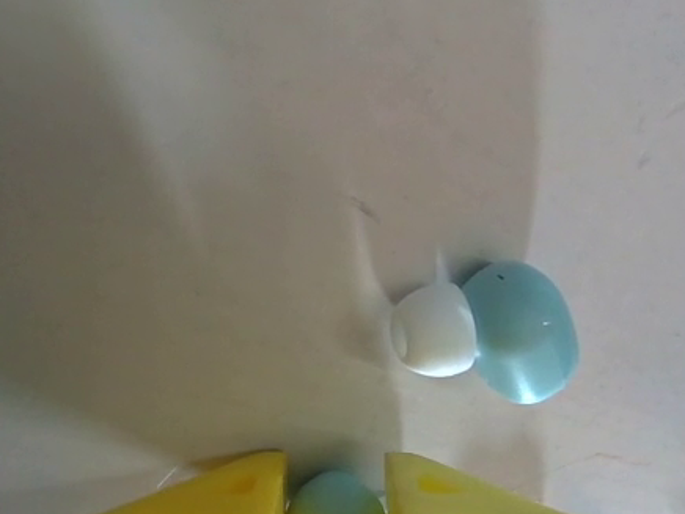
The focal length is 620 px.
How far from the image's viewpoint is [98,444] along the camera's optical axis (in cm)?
7.7

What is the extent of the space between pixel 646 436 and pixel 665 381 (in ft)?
0.048

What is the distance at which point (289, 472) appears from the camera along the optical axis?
0.302 ft

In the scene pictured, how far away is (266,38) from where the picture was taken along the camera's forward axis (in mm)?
62

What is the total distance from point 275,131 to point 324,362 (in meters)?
0.033

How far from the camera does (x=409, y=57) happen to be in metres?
0.069

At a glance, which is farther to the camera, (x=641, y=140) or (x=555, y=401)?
(x=555, y=401)

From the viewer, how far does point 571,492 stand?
0.127m

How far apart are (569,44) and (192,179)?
0.049 meters

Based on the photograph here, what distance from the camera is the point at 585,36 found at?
0.077m

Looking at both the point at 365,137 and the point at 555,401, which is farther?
the point at 555,401

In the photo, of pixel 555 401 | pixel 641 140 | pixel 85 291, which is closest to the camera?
pixel 85 291

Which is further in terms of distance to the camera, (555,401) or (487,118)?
(555,401)

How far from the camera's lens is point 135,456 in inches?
3.14

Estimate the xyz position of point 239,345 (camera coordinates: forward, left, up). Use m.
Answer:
(0.078, 0.013, -0.011)

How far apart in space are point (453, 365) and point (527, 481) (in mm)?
53

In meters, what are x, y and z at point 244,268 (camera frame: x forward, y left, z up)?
(0.073, 0.012, -0.001)

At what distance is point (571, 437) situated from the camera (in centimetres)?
11.7

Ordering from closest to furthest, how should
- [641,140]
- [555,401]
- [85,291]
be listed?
[85,291], [641,140], [555,401]

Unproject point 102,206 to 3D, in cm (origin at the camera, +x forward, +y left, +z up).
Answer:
(6.3, 2.5, 0.5)

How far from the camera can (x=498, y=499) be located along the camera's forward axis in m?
0.075

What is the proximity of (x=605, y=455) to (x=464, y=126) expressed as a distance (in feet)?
0.275

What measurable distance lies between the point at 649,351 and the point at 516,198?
0.051 metres
